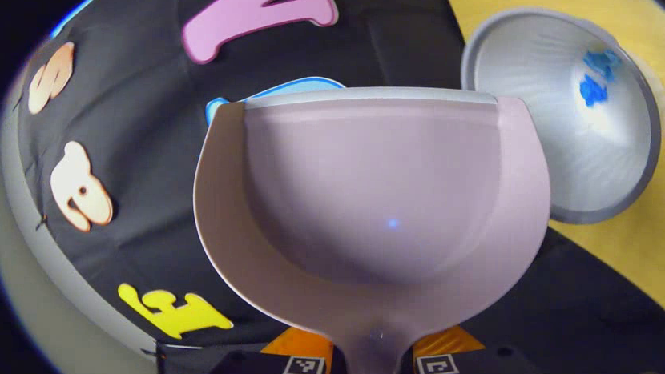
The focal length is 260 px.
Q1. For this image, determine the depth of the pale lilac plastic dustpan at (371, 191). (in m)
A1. Somewhere near 0.152 metres.

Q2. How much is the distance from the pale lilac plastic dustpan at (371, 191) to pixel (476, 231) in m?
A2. Best guess: 0.069 metres.

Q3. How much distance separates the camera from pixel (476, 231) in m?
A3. Maybe 0.134 metres.

